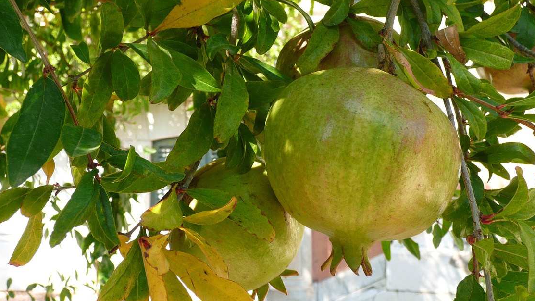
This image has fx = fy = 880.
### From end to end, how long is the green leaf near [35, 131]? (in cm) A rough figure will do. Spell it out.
Five centimetres.

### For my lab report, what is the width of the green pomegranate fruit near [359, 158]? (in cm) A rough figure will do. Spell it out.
Nine centimetres.

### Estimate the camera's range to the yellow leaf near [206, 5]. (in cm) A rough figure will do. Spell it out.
Forty-five centimetres.

